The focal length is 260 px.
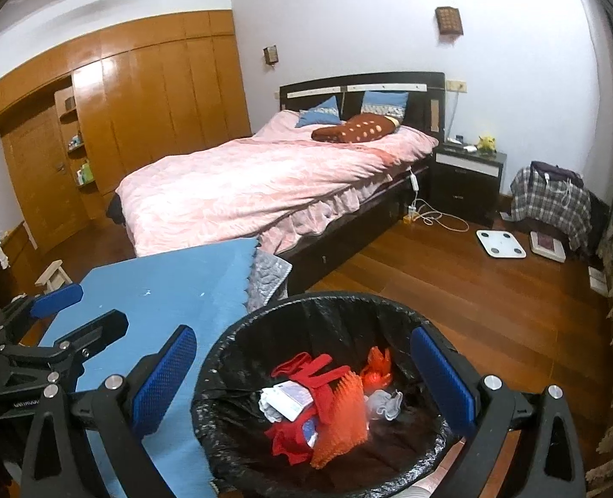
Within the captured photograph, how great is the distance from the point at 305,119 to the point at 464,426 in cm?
248.5

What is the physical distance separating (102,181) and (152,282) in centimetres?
286.2

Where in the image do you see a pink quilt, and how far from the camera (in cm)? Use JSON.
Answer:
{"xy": [260, 181], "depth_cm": 100.4}

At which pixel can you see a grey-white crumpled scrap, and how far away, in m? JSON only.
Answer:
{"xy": [386, 405], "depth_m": 0.330}

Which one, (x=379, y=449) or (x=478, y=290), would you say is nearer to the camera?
(x=379, y=449)

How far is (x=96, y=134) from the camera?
2.071m

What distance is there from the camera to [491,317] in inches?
35.03

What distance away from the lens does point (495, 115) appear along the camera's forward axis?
4.337 feet

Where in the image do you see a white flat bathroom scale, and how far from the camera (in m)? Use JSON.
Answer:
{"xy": [501, 243], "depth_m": 1.285}

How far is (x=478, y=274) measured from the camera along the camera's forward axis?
1.120 m

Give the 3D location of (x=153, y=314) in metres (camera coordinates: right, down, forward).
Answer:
(-0.308, 0.131, 0.452)

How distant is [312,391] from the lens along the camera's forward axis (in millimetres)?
384

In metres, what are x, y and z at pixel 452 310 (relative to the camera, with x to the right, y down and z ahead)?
(0.627, 0.257, 0.973)

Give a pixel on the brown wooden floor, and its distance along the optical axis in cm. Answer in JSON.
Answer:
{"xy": [473, 300], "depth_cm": 98.9}

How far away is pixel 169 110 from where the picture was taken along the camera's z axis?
2618mm

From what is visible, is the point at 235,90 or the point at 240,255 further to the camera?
the point at 235,90

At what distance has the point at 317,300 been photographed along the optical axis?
423 millimetres

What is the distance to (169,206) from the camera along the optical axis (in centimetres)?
85.9

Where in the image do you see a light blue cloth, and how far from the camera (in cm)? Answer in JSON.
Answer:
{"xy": [166, 309], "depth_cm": 46.3}

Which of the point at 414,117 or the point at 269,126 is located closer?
the point at 414,117

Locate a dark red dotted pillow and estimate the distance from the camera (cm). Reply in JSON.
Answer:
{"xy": [354, 132], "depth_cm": 154.4}

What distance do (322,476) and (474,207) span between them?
1.766 metres

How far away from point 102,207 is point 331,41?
127.39 inches
